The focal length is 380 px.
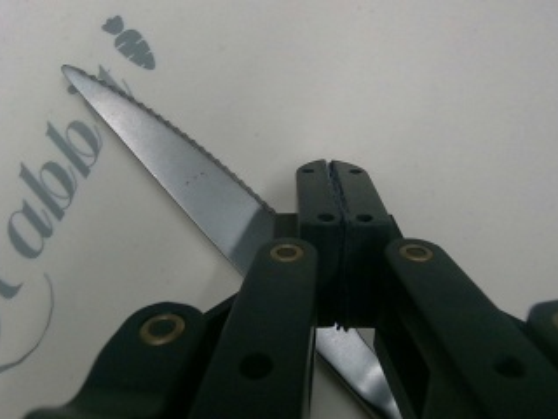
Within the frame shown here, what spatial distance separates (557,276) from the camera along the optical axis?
110 mm

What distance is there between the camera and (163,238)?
0.10 meters

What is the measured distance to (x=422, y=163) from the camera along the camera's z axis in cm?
11.3

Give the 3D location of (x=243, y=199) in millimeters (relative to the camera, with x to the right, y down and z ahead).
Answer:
(-9, -2, 98)

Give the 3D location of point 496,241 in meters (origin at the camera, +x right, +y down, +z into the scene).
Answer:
(0.066, 0.010, 0.111)

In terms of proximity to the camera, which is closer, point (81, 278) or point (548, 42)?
point (81, 278)

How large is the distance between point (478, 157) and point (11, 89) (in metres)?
0.14

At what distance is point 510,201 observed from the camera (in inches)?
4.45

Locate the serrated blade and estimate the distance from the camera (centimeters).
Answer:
(168,166), 10.6 centimeters

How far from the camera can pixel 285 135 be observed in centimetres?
11.1

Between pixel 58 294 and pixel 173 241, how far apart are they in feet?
0.10

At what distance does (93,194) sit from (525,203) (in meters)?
0.13

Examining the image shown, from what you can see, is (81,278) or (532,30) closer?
(81,278)

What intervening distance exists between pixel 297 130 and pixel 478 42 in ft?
0.23

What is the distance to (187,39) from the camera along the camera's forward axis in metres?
0.11

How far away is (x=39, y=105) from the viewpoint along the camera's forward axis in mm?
107

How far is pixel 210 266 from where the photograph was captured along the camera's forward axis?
0.334 ft
